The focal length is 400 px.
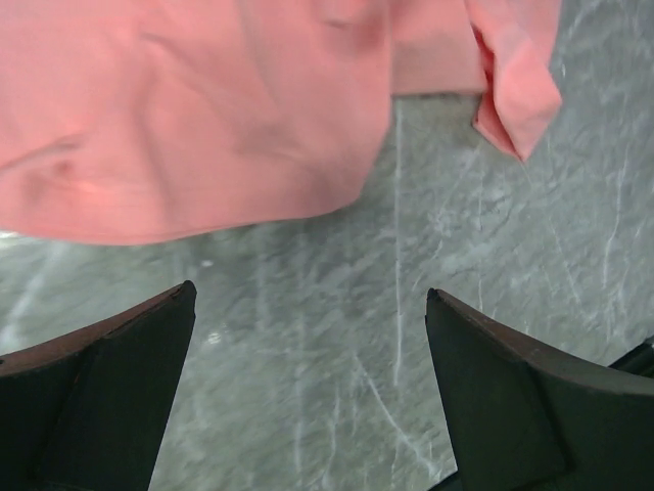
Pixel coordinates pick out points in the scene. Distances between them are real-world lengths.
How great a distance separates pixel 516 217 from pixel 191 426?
0.979ft

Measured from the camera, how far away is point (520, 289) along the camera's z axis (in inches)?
13.53

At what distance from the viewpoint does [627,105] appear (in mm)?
359

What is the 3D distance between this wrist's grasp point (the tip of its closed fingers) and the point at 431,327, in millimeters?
45

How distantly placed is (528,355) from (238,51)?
0.25 metres

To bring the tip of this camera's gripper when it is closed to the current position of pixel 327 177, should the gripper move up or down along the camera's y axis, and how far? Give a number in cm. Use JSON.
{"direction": "up", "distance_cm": 6.6}

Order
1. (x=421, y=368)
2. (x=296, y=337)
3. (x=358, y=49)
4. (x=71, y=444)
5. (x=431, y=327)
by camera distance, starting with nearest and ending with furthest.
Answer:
(x=71, y=444) → (x=431, y=327) → (x=358, y=49) → (x=296, y=337) → (x=421, y=368)

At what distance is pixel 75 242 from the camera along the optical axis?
0.24 meters

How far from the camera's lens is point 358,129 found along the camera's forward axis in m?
0.27

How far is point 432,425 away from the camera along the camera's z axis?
0.33 metres

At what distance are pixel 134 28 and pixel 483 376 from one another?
26.3 centimetres

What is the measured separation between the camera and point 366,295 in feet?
0.98

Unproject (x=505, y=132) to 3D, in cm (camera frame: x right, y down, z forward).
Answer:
(13.8, -8.9, 30.5)

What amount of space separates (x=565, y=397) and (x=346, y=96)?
0.24 metres

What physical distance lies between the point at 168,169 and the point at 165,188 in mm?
12

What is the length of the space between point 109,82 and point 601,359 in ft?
1.54

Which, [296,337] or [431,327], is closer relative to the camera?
[431,327]

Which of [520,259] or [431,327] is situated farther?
[520,259]

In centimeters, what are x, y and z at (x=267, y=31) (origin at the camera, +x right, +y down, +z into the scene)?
(-3.7, -13.9, 25.5)

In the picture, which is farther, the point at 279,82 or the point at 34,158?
the point at 279,82

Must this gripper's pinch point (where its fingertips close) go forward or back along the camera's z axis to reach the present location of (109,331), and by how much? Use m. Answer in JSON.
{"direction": "back", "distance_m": 0.052}

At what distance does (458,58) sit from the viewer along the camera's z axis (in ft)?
0.90

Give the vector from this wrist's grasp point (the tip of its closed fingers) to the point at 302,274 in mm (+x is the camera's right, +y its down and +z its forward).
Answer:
(-10, 1, 135)

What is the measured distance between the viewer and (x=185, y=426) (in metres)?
0.27

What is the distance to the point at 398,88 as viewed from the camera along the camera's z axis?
284 millimetres

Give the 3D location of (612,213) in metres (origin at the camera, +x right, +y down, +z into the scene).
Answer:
(0.266, -0.032, 0.366)

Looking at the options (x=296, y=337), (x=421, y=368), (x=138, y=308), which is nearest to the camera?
(x=138, y=308)
